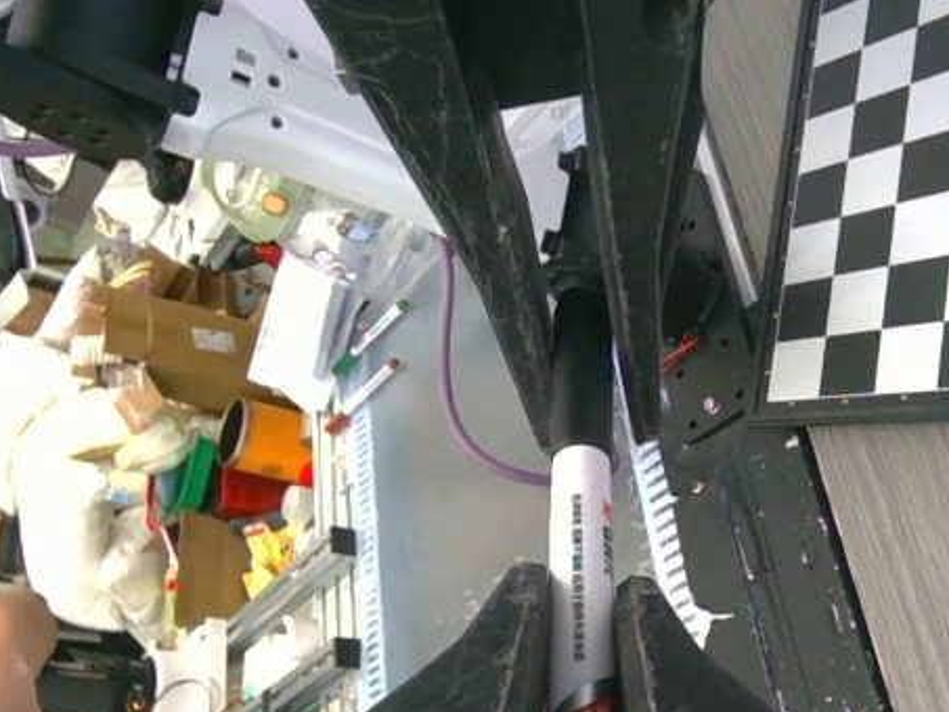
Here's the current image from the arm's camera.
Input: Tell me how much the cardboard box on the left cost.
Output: I can't tell from the photo what the cardboard box cost.
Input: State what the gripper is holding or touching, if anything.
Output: The gripper is holding a white marker with a black cap.
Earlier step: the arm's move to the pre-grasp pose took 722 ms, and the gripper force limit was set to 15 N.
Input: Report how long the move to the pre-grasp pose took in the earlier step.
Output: The move to the pre-grasp pose took 722 ms.
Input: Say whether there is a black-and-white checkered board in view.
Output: Yes, on the right side.
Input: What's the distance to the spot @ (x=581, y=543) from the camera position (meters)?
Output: 0.141
